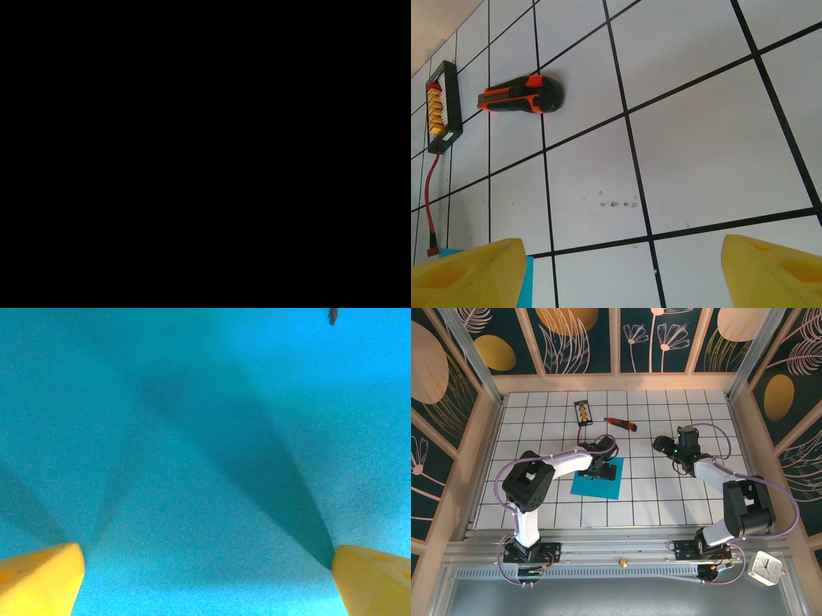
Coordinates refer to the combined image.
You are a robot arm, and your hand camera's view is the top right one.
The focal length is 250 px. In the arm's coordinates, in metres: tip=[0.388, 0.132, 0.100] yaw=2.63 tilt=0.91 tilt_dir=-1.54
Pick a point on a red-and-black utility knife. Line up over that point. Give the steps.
Red-and-black utility knife: at (519, 95)
Where the gripper would land: (696, 240)
Error right in the picture ≈ -0.167 m
Error up in the picture ≈ 0.148 m
Picture right, in the arm's axes = (cos(yaw), sin(yaw)) = (cos(2.63), sin(2.63)) = (-0.872, 0.490)
Picture up, in the arm's axes = (-sin(yaw), cos(yaw)) = (-0.490, -0.872)
Move = error right × picture right + error up × picture up = -0.167 × (-0.872, 0.490) + 0.148 × (-0.490, -0.872) = (0.073, -0.211) m
New position = tip + move = (0.388, 0.132) + (0.073, -0.211) = (0.461, -0.079) m
Length of the move = √(0.073² + (-0.211)²) = 0.223 m
Lined up before the move (within 0.02 m)? 0.223 ≥ 0.02, so no
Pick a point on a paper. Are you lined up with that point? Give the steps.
Paper: at (529, 285)
Where the gripper would land: (696, 240)
Error right in the picture ≈ -0.160 m
Error up in the picture ≈ -0.042 m
Picture right, in the arm's axes = (cos(yaw), sin(yaw)) = (cos(2.63), sin(2.63)) = (-0.872, 0.490)
Picture up, in the arm's axes = (-sin(yaw), cos(yaw)) = (-0.490, -0.872)
Move = error right × picture right + error up × picture up = -0.160 × (-0.872, 0.490) + (-0.042) × (-0.490, -0.872) = (0.160, -0.042) m
New position = tip + move = (0.388, 0.132) + (0.160, -0.042) = (0.548, 0.090) m
Length of the move = √(0.160² + (-0.042)²) = 0.165 m
Lined up (within 0.02 m)? 0.165 ≥ 0.02, so no
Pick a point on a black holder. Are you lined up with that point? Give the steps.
Black holder: at (442, 106)
Where the gripper would land: (696, 240)
Error right in the picture ≈ -0.358 m
Error up in the picture ≈ 0.192 m
Picture right, in the arm's axes = (cos(yaw), sin(yaw)) = (cos(2.63), sin(2.63)) = (-0.872, 0.490)
Picture up, in the arm's axes = (-sin(yaw), cos(yaw)) = (-0.490, -0.872)
Move = error right × picture right + error up × picture up = -0.358 × (-0.872, 0.490) + 0.192 × (-0.490, -0.872) = (0.218, -0.343) m
New position = tip + move = (0.388, 0.132) + (0.218, -0.343) = (0.606, -0.211) m
Length of the move = √(0.218² + (-0.343)²) = 0.406 m
Lined up (within 0.02 m)? 0.406 ≥ 0.02, so no
